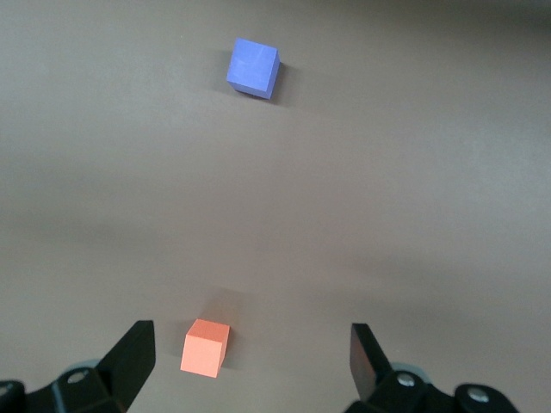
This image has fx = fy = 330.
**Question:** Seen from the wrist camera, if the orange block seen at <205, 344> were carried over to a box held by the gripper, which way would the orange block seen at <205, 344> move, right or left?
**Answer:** right

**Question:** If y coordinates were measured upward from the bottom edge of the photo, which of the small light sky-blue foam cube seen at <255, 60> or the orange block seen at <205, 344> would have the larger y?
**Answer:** the small light sky-blue foam cube

